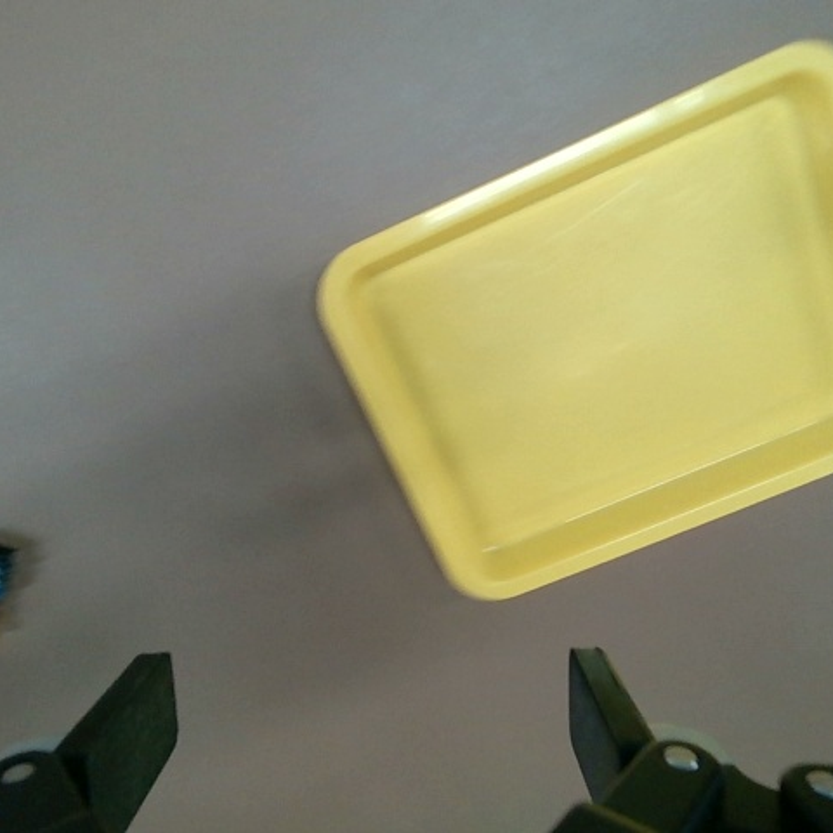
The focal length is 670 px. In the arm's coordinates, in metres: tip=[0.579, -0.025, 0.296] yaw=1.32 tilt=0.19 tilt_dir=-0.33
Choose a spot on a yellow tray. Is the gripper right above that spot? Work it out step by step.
Yellow tray: at (639, 332)
Where the gripper would land: (402, 374)
Offset right in the picture ≈ 0.156 m
Offset up in the picture ≈ 0.027 m
Picture right, in the arm's axes = (cos(yaw), sin(yaw)) = (cos(1.32), sin(1.32)) = (0.248, 0.969)
Picture up, in the arm's axes = (-sin(yaw), cos(yaw)) = (-0.969, 0.248)
Move = offset right · picture right + offset up · picture up = 0.156 · (0.248, 0.969) + 0.027 · (-0.969, 0.248) = (0.013, 0.158) m
Goal = tip + move = (0.579, -0.025) + (0.013, 0.158) = (0.592, 0.133) m
Length of the move = √(0.013² + 0.158²) = 0.159 m
Lined up (within 0.02 m)? 0.159 ≥ 0.02, so no
